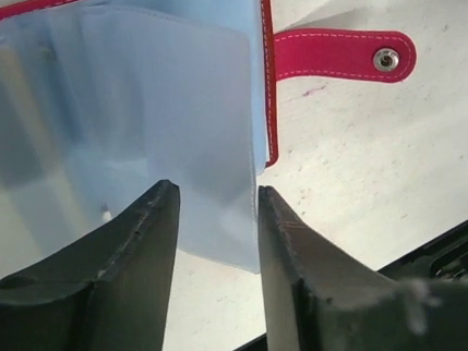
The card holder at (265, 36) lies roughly 6.4 cm from the fingertips.
